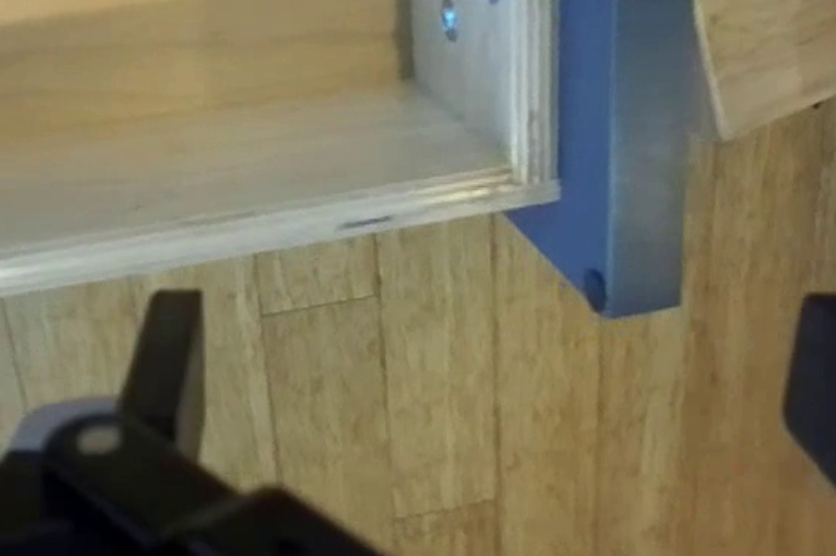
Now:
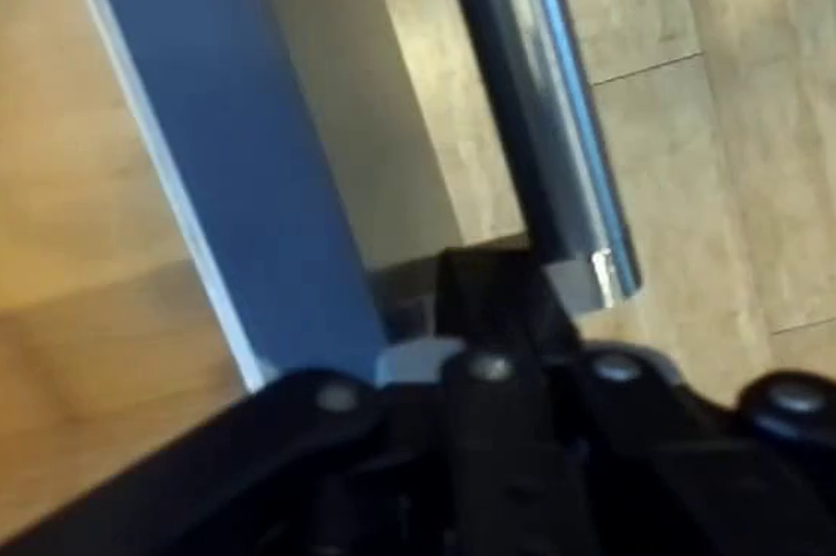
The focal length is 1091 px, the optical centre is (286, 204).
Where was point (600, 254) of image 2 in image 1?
moved
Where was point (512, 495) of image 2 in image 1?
on the gripper
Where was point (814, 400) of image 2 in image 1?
on the gripper
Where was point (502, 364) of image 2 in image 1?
on the gripper
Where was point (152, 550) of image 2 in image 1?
on the gripper
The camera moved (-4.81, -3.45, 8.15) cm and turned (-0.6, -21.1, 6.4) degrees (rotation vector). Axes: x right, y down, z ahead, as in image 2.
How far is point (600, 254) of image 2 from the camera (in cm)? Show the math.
In image 1: it moved, so can't triangulate
Depth by eye ≈ 16.3 cm
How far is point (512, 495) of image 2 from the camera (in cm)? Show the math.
In image 1: it moves with the camera, so can't triangulate
Depth by eye ≈ 9.7 cm
